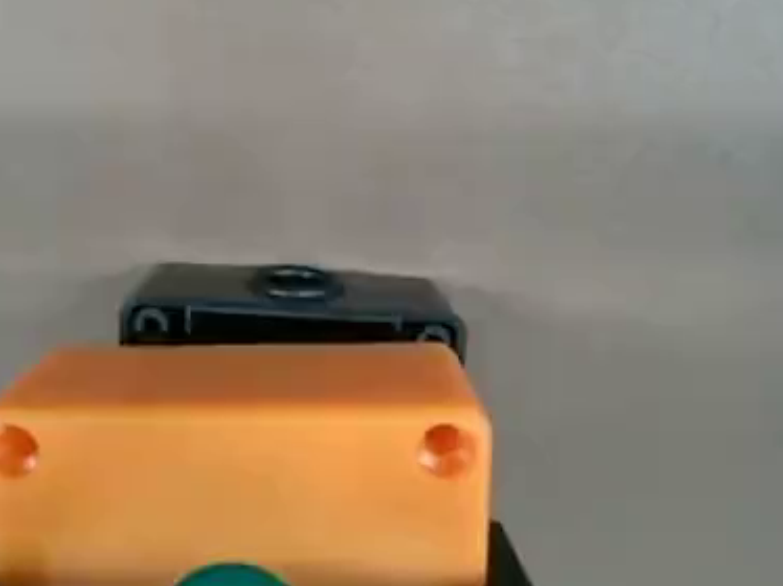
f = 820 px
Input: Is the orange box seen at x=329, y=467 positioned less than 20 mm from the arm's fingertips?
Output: No
